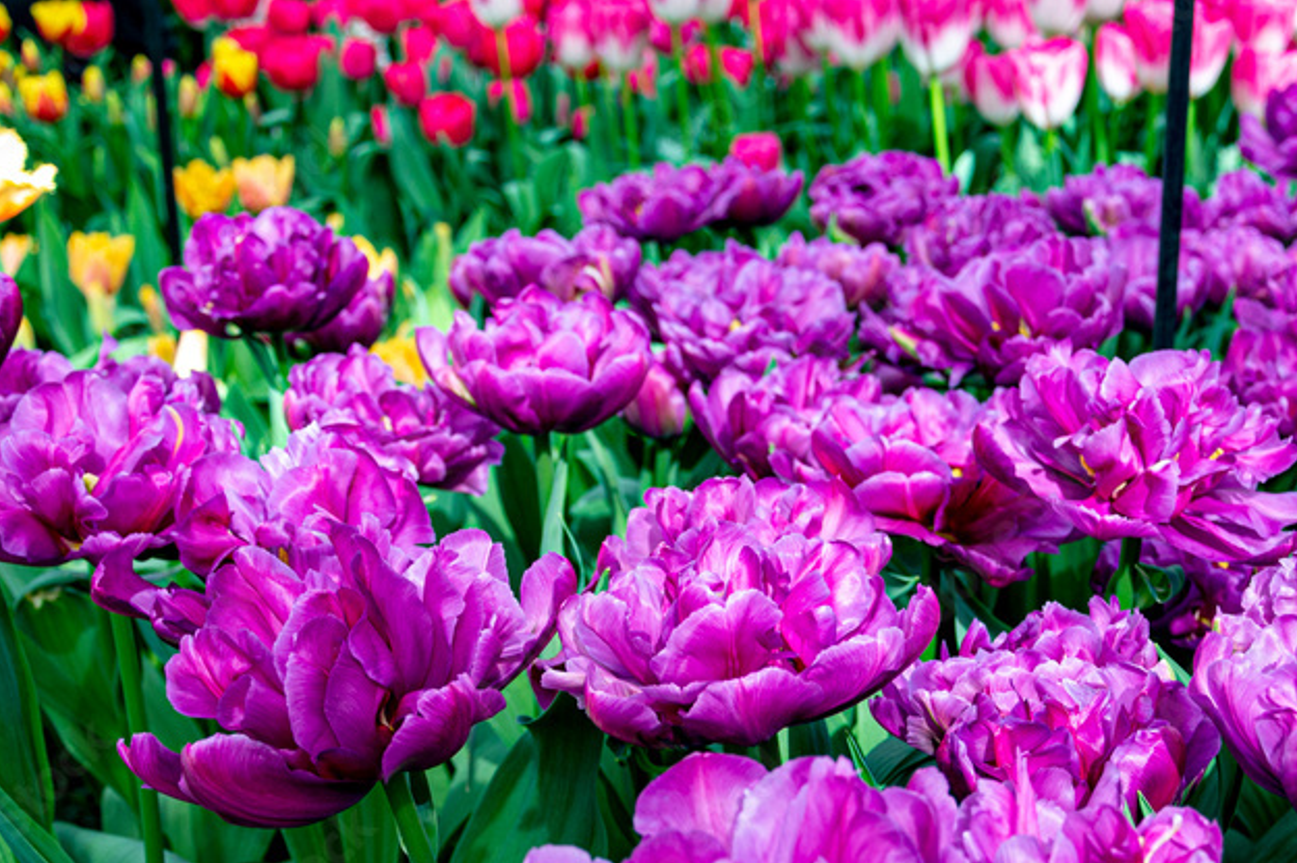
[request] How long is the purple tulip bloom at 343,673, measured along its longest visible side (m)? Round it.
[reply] 0.12 meters
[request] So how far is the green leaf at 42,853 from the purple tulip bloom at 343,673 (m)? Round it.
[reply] 0.15 meters
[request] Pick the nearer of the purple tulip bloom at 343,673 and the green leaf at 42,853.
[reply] the purple tulip bloom
